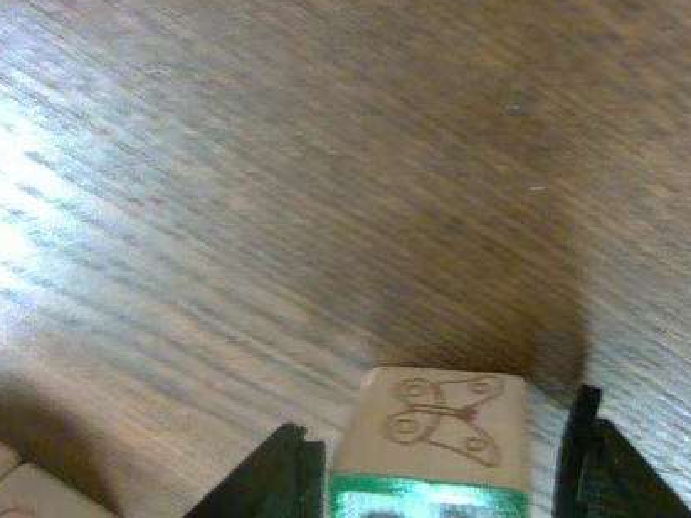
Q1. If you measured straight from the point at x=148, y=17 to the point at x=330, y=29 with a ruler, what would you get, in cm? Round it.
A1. roughly 3 centimeters

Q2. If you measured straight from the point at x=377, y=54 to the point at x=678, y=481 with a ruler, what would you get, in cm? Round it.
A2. roughly 10 centimeters

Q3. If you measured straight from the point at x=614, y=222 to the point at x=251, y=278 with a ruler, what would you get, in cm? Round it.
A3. roughly 7 centimeters

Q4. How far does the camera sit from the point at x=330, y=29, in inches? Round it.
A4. roughly 3 inches

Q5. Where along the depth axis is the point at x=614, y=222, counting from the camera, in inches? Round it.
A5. roughly 3 inches

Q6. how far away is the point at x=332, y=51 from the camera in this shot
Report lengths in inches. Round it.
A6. roughly 4 inches

